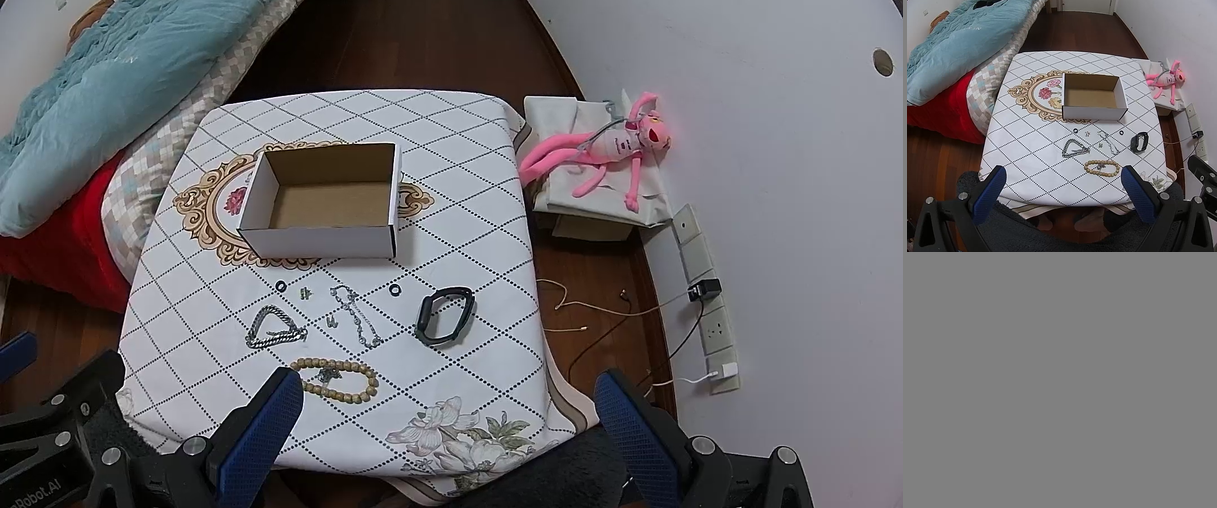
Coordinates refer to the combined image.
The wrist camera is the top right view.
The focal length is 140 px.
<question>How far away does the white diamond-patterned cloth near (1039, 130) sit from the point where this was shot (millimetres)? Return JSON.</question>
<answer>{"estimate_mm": 394}</answer>
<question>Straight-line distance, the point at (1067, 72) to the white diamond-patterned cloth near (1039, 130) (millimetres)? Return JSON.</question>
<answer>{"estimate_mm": 247}</answer>
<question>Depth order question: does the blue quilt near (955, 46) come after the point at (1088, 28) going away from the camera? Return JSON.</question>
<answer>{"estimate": false}</answer>
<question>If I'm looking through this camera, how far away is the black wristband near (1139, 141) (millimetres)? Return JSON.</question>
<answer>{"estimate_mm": 374}</answer>
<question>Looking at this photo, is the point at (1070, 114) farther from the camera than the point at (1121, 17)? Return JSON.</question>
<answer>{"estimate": false}</answer>
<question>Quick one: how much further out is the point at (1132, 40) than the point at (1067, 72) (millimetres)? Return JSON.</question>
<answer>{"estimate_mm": 826}</answer>
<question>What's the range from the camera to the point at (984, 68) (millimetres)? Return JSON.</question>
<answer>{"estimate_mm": 471}</answer>
